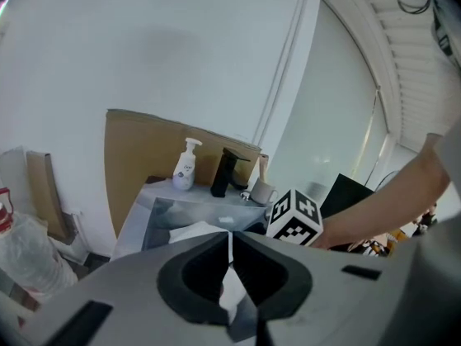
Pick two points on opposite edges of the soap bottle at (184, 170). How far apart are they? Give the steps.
Physical size ≈ 16.7 cm
Opposite edges: (180, 189), (193, 138)
Size in pixels = √((193 - 180)² + (189 - 138)²) = 53 px
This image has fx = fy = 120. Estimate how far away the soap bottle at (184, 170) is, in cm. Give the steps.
Depth = focal length × physical size / size in pixels = 120 × 16.7 / 53 = 37.8 cm
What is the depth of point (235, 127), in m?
0.499
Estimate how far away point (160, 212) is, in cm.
35.2
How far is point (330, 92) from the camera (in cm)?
76.2
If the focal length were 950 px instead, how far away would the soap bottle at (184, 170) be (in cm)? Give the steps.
Depth = focal length × physical size / size in pixels = 950 × 16.7 / 53 = 299.3 cm
